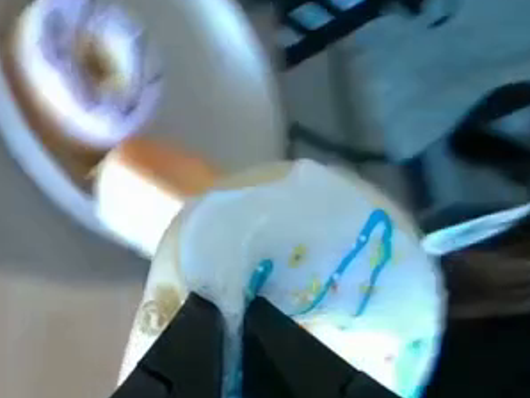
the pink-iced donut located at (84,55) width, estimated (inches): 3
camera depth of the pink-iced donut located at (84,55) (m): 0.29
